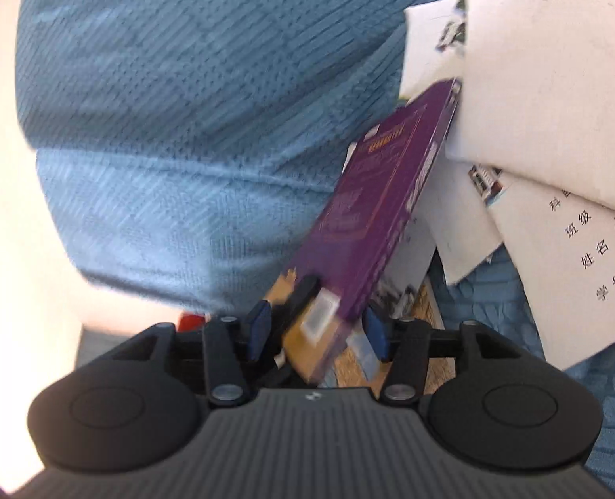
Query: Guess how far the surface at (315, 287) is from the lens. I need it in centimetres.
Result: 16.5 cm from the camera.
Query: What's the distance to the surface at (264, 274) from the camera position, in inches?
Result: Maybe 19.0 in.
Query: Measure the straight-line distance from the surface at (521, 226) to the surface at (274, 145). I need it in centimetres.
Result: approx 23.8 cm
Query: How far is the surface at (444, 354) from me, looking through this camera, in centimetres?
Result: I'd estimate 8.3 cm.
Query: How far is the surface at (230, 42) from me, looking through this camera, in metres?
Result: I'd say 0.205 m.
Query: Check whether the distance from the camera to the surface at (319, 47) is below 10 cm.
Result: no
